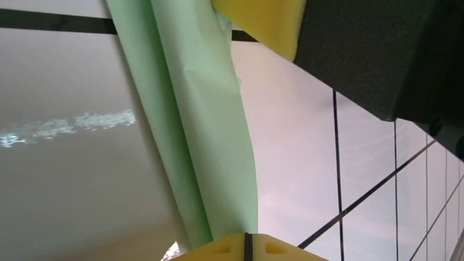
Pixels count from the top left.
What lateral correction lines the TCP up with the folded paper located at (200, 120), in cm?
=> 1.5 cm left
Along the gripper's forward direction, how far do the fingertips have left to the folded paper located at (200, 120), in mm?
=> 16 mm
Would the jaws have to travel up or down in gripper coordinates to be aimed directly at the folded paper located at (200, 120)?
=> up
